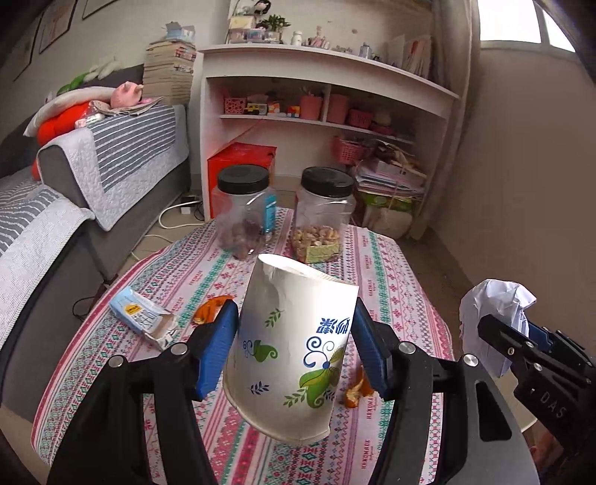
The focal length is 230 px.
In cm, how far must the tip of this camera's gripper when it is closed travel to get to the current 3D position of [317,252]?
31.2

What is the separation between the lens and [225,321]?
0.326 ft

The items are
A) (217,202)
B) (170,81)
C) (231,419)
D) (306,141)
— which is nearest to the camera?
(231,419)

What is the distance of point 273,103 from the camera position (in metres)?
0.909

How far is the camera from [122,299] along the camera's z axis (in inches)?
10.99

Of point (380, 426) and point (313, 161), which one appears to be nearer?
point (380, 426)

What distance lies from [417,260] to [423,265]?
1.48 inches

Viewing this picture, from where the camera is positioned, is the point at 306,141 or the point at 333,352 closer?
the point at 333,352

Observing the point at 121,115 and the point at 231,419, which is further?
the point at 121,115

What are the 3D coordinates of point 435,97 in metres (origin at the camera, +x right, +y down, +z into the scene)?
(0.566, -0.594, 0.631)

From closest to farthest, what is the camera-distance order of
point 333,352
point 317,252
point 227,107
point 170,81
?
point 333,352
point 317,252
point 170,81
point 227,107

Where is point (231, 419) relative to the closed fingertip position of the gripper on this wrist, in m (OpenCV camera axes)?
(-0.073, 0.172, 0.080)

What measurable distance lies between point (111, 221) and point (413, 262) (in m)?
1.179

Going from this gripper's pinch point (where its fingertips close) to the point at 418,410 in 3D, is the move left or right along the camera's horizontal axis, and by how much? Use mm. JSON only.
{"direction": "right", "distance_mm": 36}

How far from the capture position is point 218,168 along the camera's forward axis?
2.909ft

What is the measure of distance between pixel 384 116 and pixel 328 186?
839 mm

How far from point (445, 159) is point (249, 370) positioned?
104.0 centimetres

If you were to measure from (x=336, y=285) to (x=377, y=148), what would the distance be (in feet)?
3.251

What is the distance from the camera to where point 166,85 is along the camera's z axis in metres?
0.707

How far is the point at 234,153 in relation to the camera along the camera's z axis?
961 millimetres

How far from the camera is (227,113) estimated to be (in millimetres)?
933

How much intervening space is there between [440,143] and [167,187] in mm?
1252

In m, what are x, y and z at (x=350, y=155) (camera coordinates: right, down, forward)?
(0.285, -0.451, 1.047)

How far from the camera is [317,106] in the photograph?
3.035 ft

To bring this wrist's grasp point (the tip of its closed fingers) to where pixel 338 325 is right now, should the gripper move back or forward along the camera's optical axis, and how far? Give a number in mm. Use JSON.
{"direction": "back", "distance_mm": 36}

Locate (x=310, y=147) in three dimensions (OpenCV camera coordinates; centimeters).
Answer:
(9.4, -54.8, 118.5)

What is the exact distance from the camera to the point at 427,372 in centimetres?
6.0
